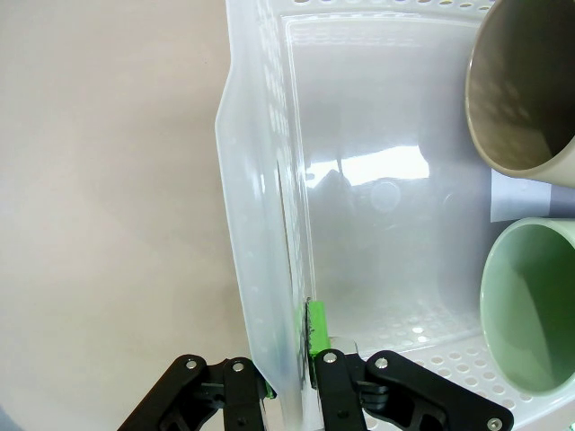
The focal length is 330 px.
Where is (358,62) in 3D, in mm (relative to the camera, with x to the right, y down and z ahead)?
(33, -75, 139)

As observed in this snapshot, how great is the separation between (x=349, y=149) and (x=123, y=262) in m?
0.148

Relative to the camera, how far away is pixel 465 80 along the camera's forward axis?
140 millimetres

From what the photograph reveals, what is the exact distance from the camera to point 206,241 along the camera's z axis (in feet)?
0.574

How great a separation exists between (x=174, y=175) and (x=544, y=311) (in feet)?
0.799

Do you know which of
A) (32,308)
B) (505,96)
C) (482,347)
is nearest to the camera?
(505,96)

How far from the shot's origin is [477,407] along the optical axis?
66 millimetres

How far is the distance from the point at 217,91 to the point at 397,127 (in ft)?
0.298

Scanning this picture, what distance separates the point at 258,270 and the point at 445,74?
0.441 feet

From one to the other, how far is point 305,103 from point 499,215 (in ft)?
0.403

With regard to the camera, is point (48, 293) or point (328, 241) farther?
point (48, 293)

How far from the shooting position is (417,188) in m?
0.156

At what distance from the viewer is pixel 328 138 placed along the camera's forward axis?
0.500ft

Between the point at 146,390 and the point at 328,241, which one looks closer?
the point at 328,241

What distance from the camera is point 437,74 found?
139 millimetres

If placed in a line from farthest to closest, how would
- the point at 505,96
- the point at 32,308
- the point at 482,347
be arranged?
the point at 32,308
the point at 482,347
the point at 505,96

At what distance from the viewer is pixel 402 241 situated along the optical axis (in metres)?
0.165

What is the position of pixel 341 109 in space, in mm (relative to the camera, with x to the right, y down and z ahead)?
(26, -53, 147)

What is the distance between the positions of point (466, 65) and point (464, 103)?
0.023 m

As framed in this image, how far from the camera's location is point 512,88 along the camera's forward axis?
13.8cm

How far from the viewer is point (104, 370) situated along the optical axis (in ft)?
0.691

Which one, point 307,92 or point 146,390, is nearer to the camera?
point 307,92

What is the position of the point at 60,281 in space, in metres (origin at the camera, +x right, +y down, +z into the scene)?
(-0.163, 0.044, 0.192)
